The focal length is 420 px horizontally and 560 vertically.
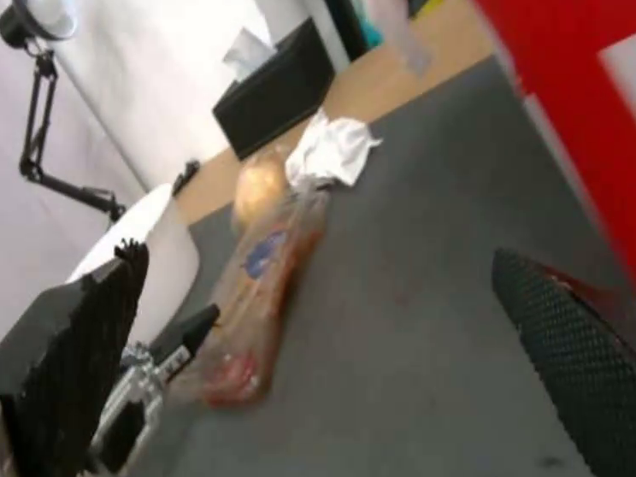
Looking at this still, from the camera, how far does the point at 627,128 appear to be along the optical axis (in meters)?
0.144

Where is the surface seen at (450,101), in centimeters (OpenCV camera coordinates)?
(14.4, -11.3, 47.4)

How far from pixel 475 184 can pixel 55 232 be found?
4.025 feet

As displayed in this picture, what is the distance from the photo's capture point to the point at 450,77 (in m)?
0.509

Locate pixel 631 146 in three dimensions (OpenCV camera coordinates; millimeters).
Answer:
(104, -23, 147)

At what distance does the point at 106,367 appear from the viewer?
0.095m

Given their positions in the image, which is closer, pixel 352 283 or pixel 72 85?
pixel 352 283

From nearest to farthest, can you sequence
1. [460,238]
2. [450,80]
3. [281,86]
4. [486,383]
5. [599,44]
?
[599,44], [486,383], [460,238], [450,80], [281,86]

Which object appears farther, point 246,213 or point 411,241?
point 246,213

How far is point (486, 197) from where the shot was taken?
1.113ft

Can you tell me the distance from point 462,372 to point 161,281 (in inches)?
15.46

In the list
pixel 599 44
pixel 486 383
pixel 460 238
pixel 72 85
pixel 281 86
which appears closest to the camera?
pixel 599 44

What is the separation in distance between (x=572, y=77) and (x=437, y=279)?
0.579 feet

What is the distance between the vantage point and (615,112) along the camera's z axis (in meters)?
0.145

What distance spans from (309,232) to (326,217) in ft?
0.111

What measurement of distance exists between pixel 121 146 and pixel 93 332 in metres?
1.136

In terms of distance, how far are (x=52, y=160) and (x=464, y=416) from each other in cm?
119.5

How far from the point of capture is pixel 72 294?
89mm

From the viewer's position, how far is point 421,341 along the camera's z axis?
29.0 centimetres

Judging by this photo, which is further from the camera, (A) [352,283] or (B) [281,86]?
(B) [281,86]

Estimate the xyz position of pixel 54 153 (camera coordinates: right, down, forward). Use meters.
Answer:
(-0.717, -0.174, 1.080)

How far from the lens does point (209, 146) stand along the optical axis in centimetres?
101.9

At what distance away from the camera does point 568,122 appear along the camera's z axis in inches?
6.54
